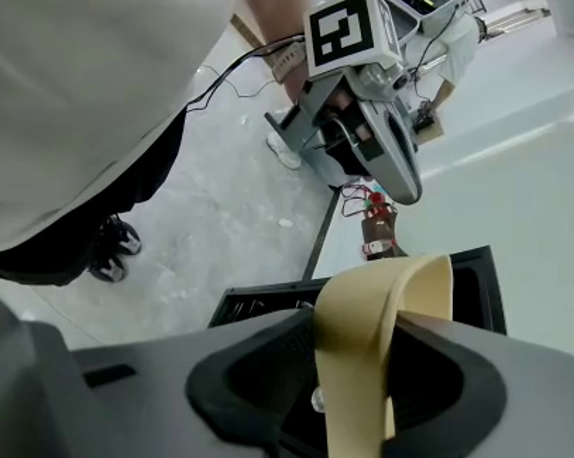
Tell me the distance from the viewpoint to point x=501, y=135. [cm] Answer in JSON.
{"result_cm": 79.5}

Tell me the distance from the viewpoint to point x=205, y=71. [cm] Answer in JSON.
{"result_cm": 121.9}

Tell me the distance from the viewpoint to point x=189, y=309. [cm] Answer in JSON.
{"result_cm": 92.0}

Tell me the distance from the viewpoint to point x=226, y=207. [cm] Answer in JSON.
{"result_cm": 114.8}

